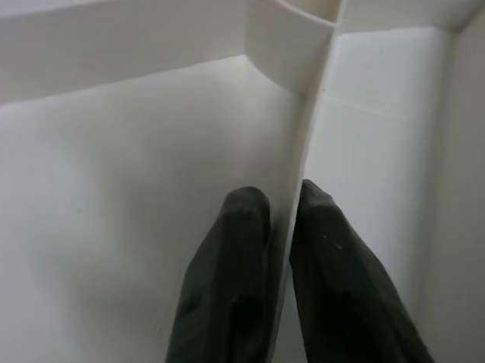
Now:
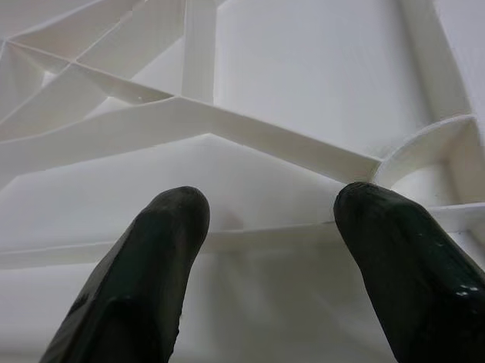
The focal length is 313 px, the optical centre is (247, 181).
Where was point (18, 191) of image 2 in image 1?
out of view
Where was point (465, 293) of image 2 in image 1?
on the gripper
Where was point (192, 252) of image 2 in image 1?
on the gripper
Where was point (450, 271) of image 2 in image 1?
on the gripper
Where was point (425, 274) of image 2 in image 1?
on the gripper
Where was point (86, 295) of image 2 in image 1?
on the gripper
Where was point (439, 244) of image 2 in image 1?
on the gripper
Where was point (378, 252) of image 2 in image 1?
on the gripper
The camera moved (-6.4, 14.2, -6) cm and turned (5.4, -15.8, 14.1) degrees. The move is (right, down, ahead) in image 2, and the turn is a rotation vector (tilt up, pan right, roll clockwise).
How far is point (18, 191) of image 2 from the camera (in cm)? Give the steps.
In image 1: out of view, so can't triangulate
Depth ~ 18.8 cm
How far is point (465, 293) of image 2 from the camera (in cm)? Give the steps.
In image 1: it moves with the camera, so can't triangulate
Depth ~ 5.4 cm
